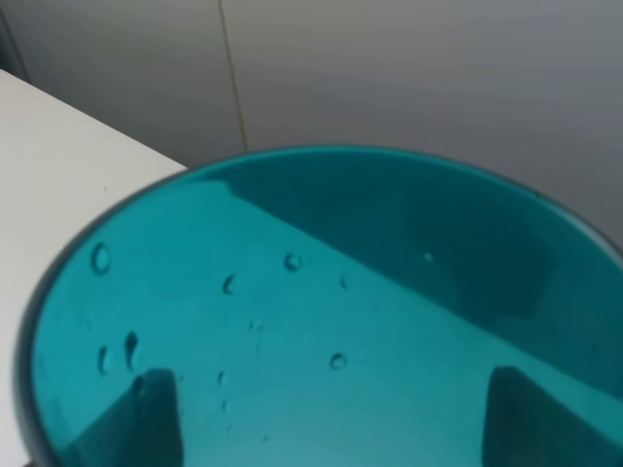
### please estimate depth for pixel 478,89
15.0 in.

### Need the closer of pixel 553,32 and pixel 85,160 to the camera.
Pixel 553,32.

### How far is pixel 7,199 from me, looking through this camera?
15.4 in.

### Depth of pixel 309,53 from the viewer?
17.0 in.

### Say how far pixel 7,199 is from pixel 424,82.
11.2 in.

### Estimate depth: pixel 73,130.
17.6 in.

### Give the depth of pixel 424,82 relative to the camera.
15.6 in.

